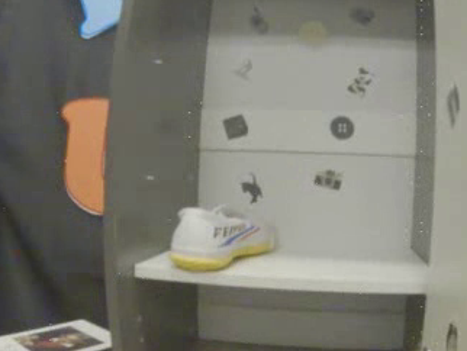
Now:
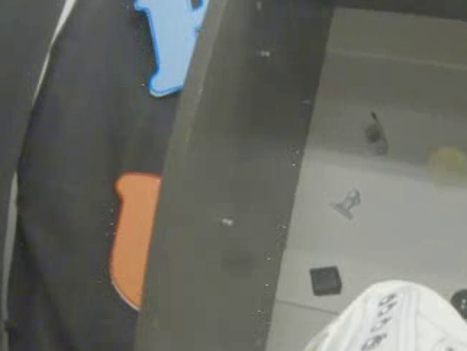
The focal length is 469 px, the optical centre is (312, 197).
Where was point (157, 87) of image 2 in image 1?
[86, 32]
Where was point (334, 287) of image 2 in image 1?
[242, 130]
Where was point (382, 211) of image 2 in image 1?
[268, 74]
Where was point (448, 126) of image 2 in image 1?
[309, 10]
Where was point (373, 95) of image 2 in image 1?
out of view
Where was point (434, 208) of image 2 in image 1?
[306, 66]
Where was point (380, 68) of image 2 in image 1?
out of view
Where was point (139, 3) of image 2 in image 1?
out of view
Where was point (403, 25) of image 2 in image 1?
out of view
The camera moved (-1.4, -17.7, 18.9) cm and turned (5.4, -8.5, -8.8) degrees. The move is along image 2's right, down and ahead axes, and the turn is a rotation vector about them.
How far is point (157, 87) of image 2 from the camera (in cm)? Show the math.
In image 1: (86, 32)
Lens distortion: too large to triangulate
Estimated depth ≈ 85.5 cm
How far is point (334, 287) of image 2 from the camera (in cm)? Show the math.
In image 1: (242, 130)
Lens distortion: too large to triangulate
Estimated depth ≈ 56.1 cm
